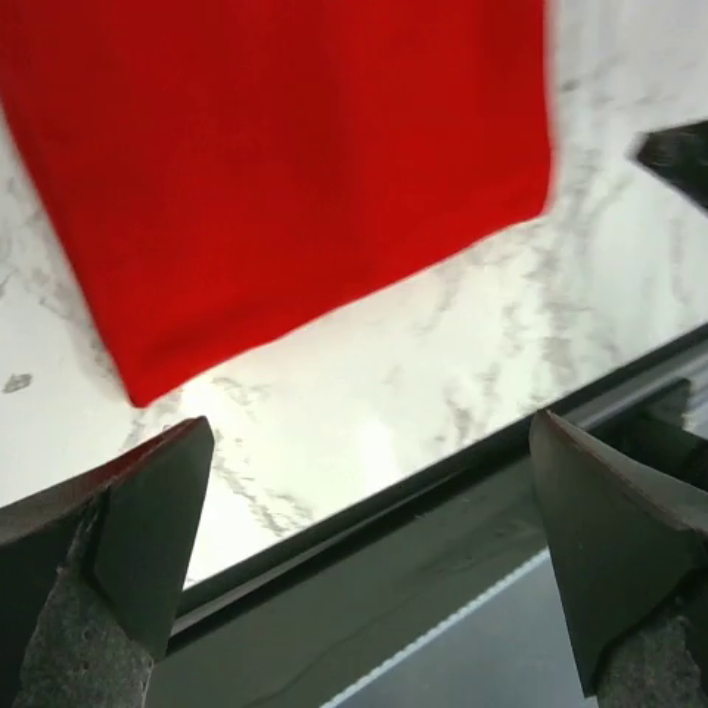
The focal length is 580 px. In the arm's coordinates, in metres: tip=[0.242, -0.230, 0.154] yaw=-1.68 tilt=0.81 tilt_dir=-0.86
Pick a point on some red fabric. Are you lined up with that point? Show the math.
Red fabric: pixel (245, 162)
Spot straight below the gripper: (190, 319)
Offset right in the image ≈ 0.029 m
Offset up in the image ≈ 0.066 m
Image right, in the arm's axes = (cos(yaw), sin(yaw)) = (cos(-1.68), sin(-1.68)) = (-0.109, -0.994)
Image up, in the arm's axes = (-sin(yaw), cos(yaw)) = (0.994, -0.109)
Move = offset right × image right + offset up × image up = 0.029 × (-0.109, -0.994) + 0.066 × (0.994, -0.109) = (0.062, -0.036) m
New position = tip + move = (0.242, -0.230) + (0.062, -0.036) = (0.304, -0.266) m
Length of the move = √(0.062² + (-0.036)²) = 0.072 m
Lined up (within 0.02 m)? 0.072 ≥ 0.02, so no
